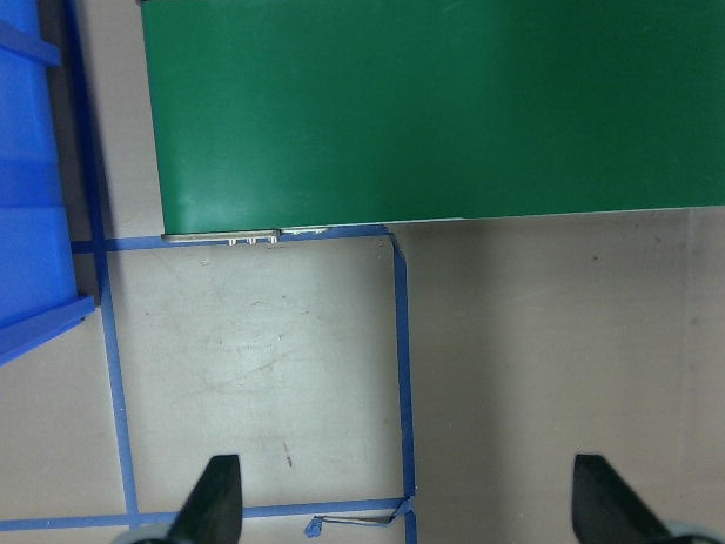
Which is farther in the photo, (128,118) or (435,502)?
(435,502)

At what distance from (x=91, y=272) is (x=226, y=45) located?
8.52 inches

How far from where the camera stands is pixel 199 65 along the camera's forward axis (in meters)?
0.353

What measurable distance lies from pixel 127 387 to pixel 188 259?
121 mm

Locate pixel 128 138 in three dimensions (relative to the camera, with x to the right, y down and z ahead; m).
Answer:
(-0.182, -0.105, 0.427)

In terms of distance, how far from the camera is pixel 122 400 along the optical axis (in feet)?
1.508

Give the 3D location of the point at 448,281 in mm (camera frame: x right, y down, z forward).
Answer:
(71, 8, 448)

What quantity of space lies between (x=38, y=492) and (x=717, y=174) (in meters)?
0.591

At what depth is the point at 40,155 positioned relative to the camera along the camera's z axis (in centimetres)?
39.8

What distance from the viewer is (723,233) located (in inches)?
17.54

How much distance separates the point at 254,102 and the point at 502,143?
0.547ft

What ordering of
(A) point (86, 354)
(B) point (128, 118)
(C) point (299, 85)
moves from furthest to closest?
(A) point (86, 354) > (B) point (128, 118) > (C) point (299, 85)

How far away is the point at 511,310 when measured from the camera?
0.453 metres

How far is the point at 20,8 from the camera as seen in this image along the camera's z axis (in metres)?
0.380

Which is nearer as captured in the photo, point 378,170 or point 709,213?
point 378,170

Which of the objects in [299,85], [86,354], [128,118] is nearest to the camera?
[299,85]

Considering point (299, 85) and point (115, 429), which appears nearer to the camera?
point (299, 85)

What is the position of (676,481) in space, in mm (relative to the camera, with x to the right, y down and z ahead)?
(278, 186, 479)

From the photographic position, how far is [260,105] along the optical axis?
358mm

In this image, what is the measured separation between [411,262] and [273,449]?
199 mm

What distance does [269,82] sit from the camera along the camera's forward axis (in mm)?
356

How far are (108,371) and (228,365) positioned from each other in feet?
0.326

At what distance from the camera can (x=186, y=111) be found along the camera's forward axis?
35.8 centimetres
